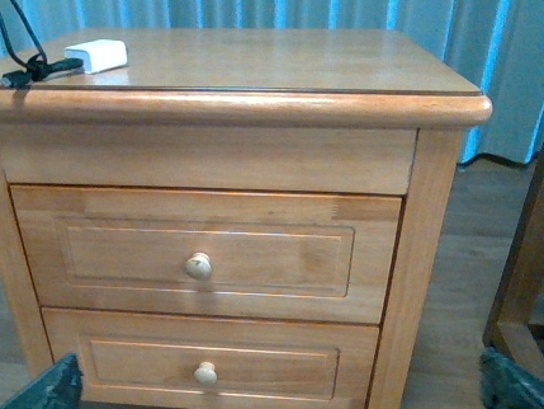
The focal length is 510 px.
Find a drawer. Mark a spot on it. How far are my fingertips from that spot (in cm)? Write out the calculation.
Where the fingertips would meet: pixel (270, 366), depth ≈ 10.0 cm
Drawer: pixel (289, 255), depth ≈ 49.4 cm
Forward = object depth - fingertip depth = 49.4 - 10.0 = 39.4 cm
Right of the fingertips ≈ 5.0 cm
Down from the fingertips ≈ -1.9 cm
Distance = sqrt(forward^2 + right^2 + down^2) = sqrt(39.4^2 + 5.0^2 + (-1.9)^2) = 39.8 cm
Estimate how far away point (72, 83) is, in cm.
43.6
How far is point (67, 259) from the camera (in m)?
0.523
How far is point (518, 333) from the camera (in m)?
0.812
